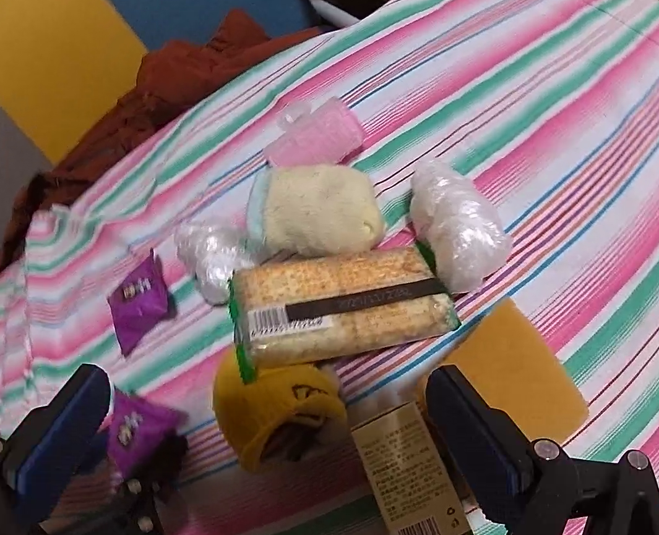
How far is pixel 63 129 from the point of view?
2.303ft

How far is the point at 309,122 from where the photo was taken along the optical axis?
240 millimetres

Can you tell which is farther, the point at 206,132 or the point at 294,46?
the point at 294,46

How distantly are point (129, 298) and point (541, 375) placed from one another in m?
0.24

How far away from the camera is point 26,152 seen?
698mm

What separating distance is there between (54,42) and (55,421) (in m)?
0.91

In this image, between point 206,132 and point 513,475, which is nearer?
point 513,475

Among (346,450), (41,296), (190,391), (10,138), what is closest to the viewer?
(346,450)

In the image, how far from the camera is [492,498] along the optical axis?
7.2 centimetres

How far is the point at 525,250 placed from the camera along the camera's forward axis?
0.19 m

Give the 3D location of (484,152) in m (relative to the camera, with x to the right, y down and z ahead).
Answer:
(0.103, -0.073, 0.225)

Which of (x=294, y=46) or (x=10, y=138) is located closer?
(x=294, y=46)

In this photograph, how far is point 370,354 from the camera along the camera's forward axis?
194 millimetres

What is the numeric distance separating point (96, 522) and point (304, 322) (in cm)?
14.5

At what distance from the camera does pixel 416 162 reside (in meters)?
0.24

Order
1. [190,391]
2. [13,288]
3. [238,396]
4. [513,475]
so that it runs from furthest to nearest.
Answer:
[13,288] → [190,391] → [238,396] → [513,475]

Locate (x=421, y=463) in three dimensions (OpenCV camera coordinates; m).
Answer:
(0.039, 0.076, 0.133)

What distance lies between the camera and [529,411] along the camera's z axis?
0.12 meters

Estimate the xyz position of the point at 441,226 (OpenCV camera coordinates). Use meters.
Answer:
(0.054, -0.019, 0.176)

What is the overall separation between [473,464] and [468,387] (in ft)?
0.07

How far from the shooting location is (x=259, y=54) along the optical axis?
14.00 inches

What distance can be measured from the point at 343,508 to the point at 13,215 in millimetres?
758

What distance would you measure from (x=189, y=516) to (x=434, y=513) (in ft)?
0.46
